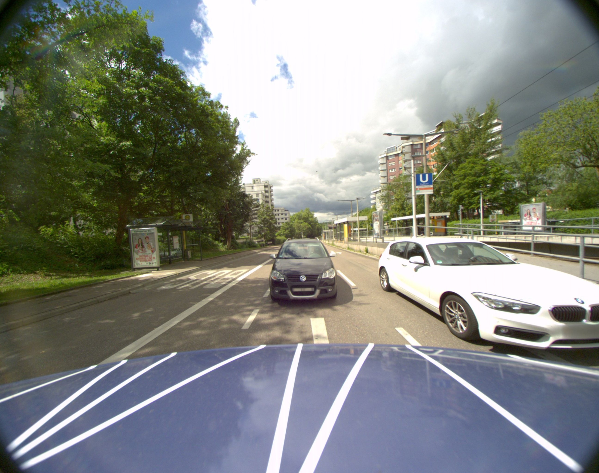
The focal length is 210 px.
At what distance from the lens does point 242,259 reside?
18.2 m

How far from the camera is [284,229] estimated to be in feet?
233

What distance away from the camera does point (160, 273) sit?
1086 centimetres

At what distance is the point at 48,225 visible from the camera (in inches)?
707

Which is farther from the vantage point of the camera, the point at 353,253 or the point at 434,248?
the point at 353,253

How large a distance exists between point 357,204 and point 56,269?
19936 mm

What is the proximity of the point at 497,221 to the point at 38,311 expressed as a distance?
39.6 m

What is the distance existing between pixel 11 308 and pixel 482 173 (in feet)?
182

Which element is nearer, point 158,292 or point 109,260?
point 158,292

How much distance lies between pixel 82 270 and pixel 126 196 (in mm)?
4979

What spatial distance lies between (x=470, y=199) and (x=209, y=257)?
44.6 meters

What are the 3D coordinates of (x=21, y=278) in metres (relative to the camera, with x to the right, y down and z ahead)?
(-12.19, 1.71, 9.18)

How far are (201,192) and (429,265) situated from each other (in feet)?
53.5

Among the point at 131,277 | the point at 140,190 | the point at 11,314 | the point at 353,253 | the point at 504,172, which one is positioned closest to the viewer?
the point at 11,314

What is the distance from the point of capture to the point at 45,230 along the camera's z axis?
18.4m

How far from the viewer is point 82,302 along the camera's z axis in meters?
5.84

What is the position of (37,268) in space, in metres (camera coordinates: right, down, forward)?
(-12.81, 1.43, 10.22)

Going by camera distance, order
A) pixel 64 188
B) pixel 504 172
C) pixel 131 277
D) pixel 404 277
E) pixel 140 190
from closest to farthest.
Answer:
pixel 404 277 < pixel 64 188 < pixel 131 277 < pixel 140 190 < pixel 504 172

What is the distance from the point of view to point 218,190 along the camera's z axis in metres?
15.9

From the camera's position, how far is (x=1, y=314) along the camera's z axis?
5.06 meters

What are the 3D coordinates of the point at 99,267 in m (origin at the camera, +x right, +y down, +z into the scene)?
(-11.69, 1.64, 12.21)

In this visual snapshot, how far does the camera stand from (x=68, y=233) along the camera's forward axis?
13.4 m

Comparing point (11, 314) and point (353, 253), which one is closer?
point (11, 314)
